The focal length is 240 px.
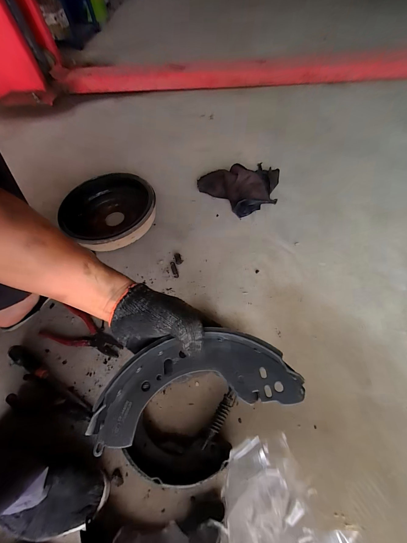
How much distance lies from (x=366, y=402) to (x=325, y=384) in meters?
0.07

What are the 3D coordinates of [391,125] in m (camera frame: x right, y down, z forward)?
(0.630, -0.490, 0.810)

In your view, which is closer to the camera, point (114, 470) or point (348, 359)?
point (114, 470)

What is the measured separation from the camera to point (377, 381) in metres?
0.45

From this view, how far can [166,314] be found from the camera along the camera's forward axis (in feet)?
0.81

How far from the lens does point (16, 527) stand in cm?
35.2

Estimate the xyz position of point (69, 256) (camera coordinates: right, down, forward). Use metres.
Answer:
(-0.155, -0.018, 0.280)

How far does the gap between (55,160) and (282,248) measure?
3.210 ft

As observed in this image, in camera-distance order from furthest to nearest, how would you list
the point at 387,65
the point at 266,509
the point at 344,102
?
the point at 387,65, the point at 344,102, the point at 266,509

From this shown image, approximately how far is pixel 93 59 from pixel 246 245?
5.284 feet

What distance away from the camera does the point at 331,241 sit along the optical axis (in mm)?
615

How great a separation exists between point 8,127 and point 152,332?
48.80 inches

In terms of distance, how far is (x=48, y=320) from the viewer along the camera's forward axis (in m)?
0.58

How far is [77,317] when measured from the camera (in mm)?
568

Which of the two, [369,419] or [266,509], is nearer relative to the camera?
[266,509]

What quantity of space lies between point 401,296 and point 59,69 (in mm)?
1666

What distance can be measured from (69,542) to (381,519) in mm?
469

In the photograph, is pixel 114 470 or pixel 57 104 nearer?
pixel 114 470

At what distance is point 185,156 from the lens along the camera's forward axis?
90.3 centimetres

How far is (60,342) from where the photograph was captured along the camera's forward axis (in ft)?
1.76

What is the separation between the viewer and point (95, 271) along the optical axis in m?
0.28

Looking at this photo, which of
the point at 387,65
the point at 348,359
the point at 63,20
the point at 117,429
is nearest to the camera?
the point at 117,429

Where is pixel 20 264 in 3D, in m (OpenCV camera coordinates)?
(-0.202, -0.008, 0.266)
